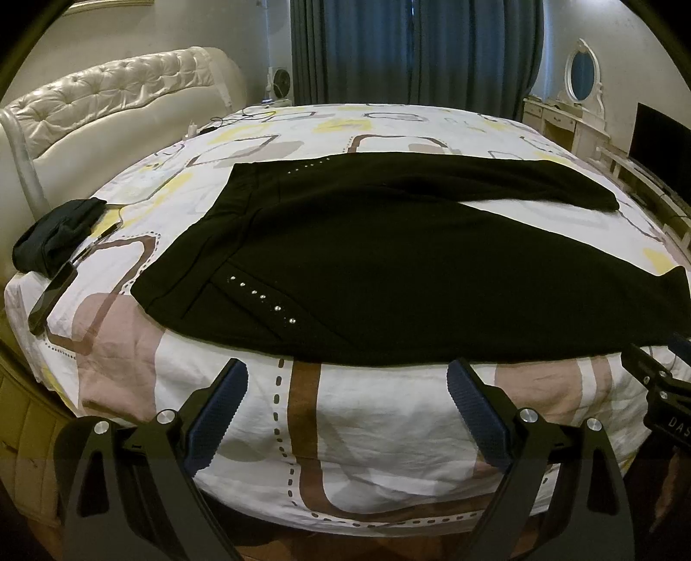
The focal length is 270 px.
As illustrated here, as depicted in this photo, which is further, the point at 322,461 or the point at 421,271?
the point at 421,271

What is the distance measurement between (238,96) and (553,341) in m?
1.938

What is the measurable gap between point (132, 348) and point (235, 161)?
19.77 inches

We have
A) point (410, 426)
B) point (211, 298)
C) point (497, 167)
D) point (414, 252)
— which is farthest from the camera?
point (497, 167)

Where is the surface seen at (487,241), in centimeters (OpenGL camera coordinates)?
(14.7, 4.8, -24.8)

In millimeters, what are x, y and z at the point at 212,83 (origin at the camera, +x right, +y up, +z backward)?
(-791, 1188, -1035)

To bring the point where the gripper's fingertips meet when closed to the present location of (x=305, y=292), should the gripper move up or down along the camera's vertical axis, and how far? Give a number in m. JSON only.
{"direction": "up", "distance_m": 0.031}

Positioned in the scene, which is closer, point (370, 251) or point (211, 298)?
point (211, 298)

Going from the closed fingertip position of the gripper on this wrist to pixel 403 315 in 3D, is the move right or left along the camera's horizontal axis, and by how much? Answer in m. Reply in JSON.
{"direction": "right", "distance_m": 0.040}

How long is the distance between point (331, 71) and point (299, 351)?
3.203 metres

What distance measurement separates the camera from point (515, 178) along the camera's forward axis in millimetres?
371

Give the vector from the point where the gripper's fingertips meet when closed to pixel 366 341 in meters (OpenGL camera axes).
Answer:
(0.012, 0.000, -0.041)

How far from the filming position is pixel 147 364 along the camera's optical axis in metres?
0.169

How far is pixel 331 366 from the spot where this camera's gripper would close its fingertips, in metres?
0.038

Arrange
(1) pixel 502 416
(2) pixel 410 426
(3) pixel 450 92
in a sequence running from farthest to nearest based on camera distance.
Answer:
(3) pixel 450 92
(2) pixel 410 426
(1) pixel 502 416

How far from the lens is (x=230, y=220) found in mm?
283

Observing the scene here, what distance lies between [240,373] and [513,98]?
3.568 m

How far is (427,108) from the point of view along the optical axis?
3.917 feet

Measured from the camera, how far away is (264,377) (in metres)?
0.161

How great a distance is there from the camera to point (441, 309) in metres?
0.188

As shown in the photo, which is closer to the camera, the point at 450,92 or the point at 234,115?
the point at 234,115

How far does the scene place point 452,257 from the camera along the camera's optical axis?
0.755 ft

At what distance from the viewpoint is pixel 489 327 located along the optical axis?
17.5 cm

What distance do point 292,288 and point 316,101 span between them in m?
3.160

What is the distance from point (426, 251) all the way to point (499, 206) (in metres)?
0.190

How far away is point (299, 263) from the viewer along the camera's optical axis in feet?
0.748

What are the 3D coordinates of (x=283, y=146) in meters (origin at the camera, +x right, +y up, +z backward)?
(-0.164, 0.356, -0.584)
